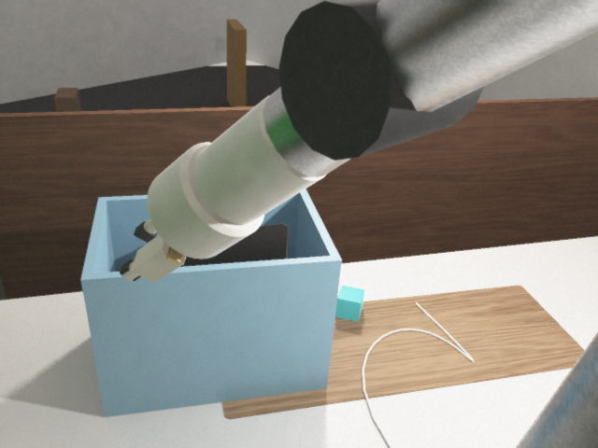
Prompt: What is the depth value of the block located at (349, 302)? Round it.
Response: Close to 0.88 m.

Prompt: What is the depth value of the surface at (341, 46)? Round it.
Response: Close to 0.27 m.

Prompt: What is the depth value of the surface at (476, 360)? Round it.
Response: Close to 0.83 m.

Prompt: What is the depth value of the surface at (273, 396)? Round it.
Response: Close to 0.75 m.

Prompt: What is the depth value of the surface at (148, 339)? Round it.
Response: Close to 0.65 m.

